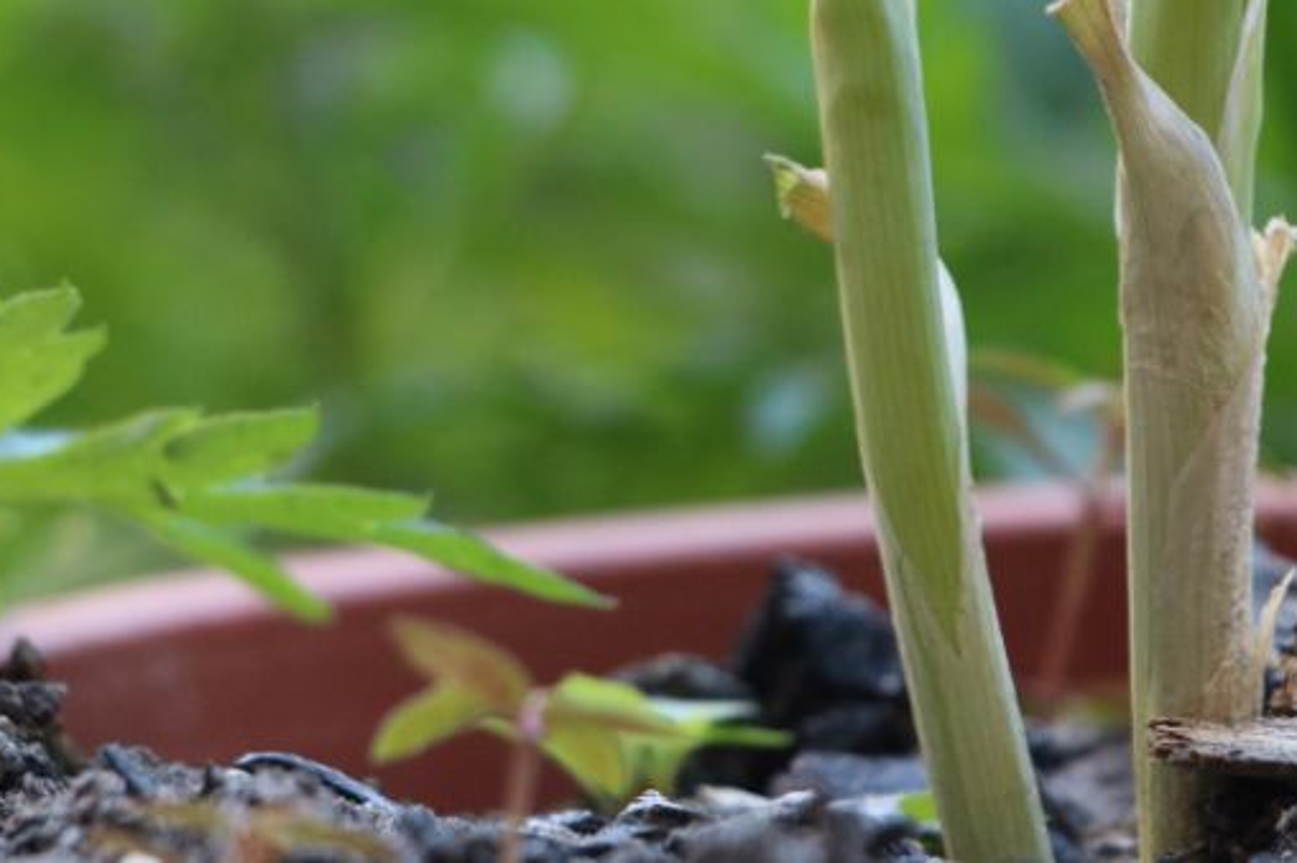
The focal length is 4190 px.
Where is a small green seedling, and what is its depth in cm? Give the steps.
Location: (1091, 478)
Edge pixels: (1042, 358), (1071, 693)
Size in the image = √((1071 − 1042)² + (693 − 358)²) = 336 px
Physical size ≈ 3.3 cm
Distance from the camera = focal length × physical size / size in the image = 4190 × 3.3 / 336 = 41.2 cm
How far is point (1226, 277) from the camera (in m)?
0.319
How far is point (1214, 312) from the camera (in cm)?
31.9
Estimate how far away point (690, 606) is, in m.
0.426
